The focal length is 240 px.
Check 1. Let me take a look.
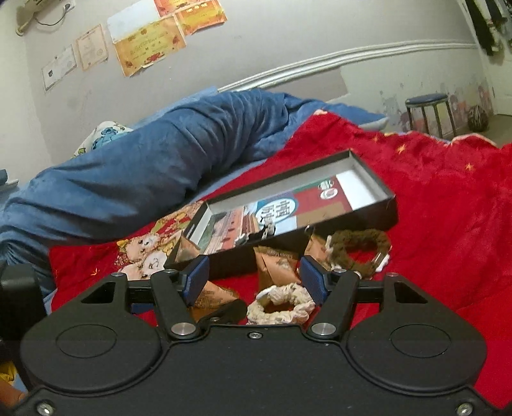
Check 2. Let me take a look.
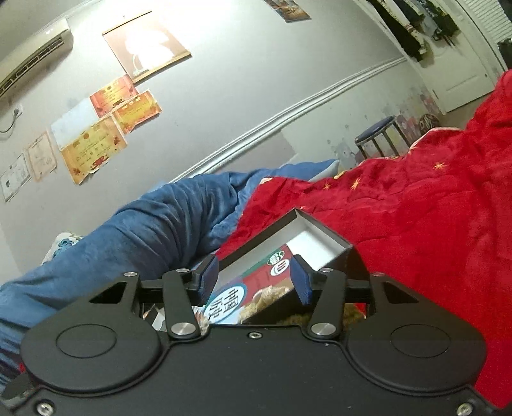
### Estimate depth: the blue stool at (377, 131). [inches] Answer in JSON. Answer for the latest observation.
{"estimate_in": 46.6}

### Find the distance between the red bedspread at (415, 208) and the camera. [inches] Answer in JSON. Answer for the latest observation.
{"estimate_in": 8.2}

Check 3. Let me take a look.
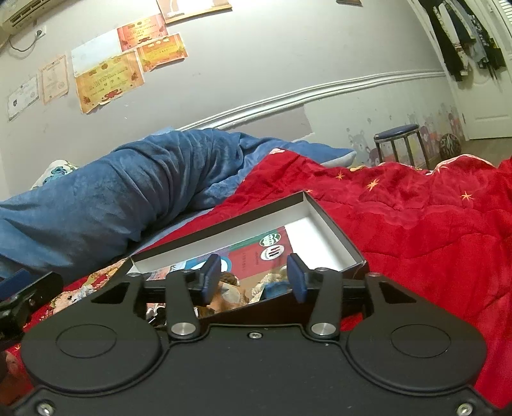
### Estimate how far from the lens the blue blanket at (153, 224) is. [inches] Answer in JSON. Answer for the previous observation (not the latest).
{"estimate_in": 26.6}

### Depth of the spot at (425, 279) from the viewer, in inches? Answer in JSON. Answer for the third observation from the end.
{"estimate_in": 6.6}

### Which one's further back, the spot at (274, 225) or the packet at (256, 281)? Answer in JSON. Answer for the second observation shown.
{"estimate": "spot at (274, 225)"}

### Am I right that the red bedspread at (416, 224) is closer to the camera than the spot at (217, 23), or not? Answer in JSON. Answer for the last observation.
{"estimate": true}

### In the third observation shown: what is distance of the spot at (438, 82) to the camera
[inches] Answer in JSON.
{"estimate_in": 67.7}

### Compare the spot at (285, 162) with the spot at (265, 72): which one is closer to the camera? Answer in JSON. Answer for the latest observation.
{"estimate": "spot at (285, 162)"}

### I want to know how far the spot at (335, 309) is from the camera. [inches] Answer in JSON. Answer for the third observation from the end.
{"estimate_in": 2.5}

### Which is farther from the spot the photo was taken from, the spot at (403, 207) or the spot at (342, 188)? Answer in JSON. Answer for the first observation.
{"estimate": "spot at (342, 188)"}

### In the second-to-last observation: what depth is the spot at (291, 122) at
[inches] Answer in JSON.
{"estimate_in": 56.8}

